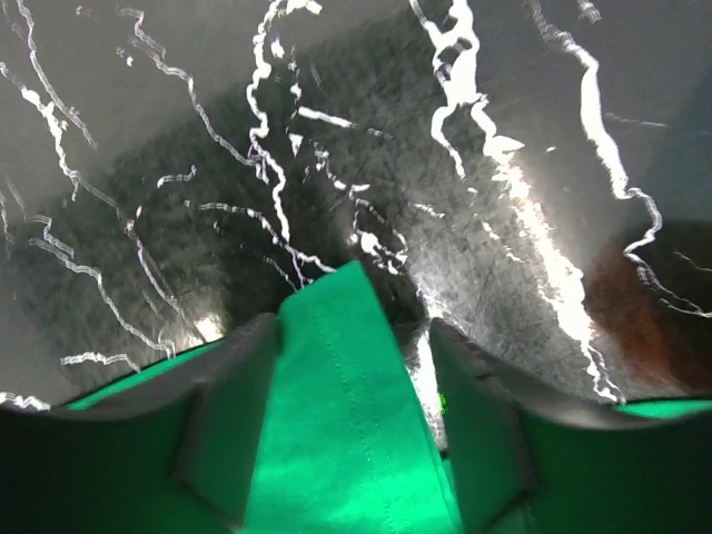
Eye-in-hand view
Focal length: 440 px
**what's the gap in depth from the spot at (134, 250) to the spot at (559, 371)
[m]**
0.027 meters, approximately.

**Compared with the spot at (645, 354), is the spot at (37, 215) closer to the camera?**
Yes

**Which one is deeper in the image, the spot at (691, 239) or the spot at (33, 144)?**
The spot at (691, 239) is deeper.

**What's the length of the vector from the green t-shirt located at (345, 423) to the spot at (134, 250) (m)?**
They're about 0.093 meters apart.

**Find out if the green t-shirt located at (345, 423) is farther than 0.077 meters from the camera**
Yes

